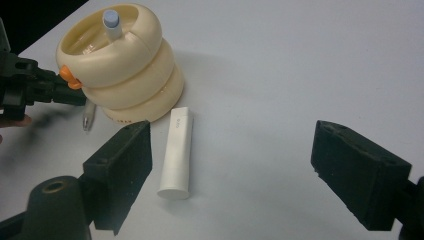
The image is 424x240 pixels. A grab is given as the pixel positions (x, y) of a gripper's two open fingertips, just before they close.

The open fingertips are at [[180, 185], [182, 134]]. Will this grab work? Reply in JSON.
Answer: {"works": false, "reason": "too_narrow"}

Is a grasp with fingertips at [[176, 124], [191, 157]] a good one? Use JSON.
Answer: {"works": false, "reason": "too_narrow"}

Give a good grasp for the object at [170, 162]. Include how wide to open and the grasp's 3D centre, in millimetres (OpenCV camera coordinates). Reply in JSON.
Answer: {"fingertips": [[162, 155], [203, 150]], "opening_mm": 42, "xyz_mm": [-27, 32, 209]}

